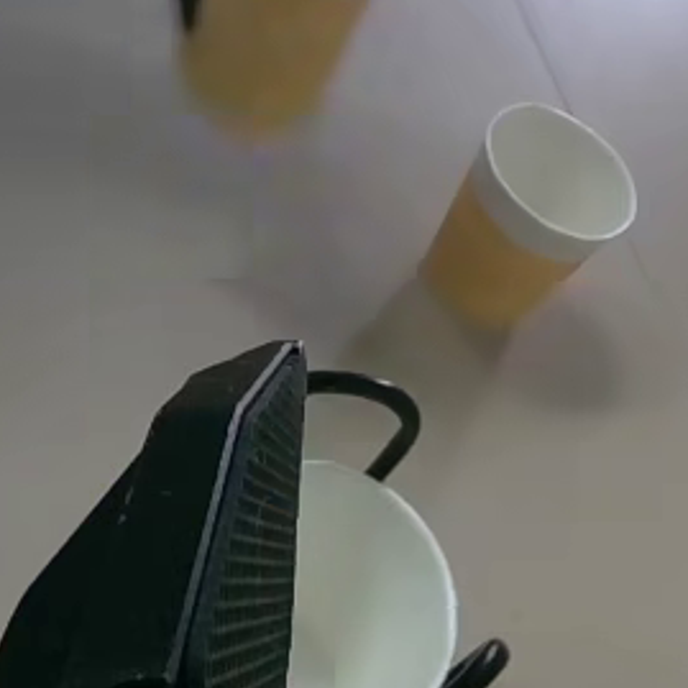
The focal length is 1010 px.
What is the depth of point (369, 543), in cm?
29.2
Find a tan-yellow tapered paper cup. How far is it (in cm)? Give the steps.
Position in the image: (515, 257)
Edge pixels: (486, 322), (584, 125)
Size in pixels = √((584 - 486)² + (322 - 125)²) = 220 px
Real size ≈ 10.0 cm
Depth = focal length × real size / size in pixels = 1010 × 10.0 / 220 = 45.9 cm
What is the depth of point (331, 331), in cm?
43.6
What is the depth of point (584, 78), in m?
0.656
